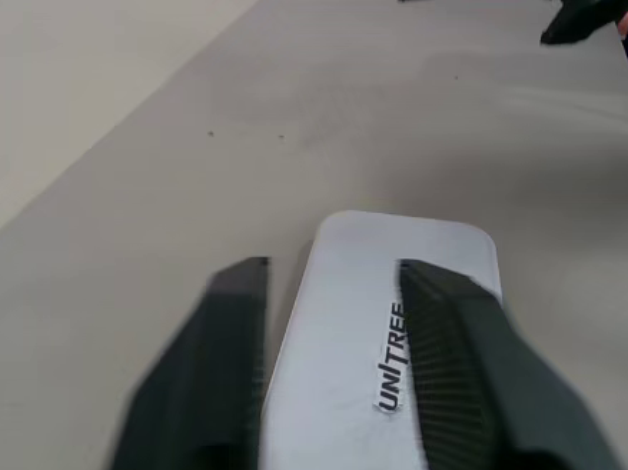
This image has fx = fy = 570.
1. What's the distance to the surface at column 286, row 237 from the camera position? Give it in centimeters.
about 30.2 centimeters
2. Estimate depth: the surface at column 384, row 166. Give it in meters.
about 0.359 meters
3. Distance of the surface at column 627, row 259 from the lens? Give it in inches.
about 11.6 inches
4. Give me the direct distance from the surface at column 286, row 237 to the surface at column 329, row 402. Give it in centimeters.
about 10.9 centimeters
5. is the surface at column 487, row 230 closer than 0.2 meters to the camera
no
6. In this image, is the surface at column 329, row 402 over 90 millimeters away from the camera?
yes
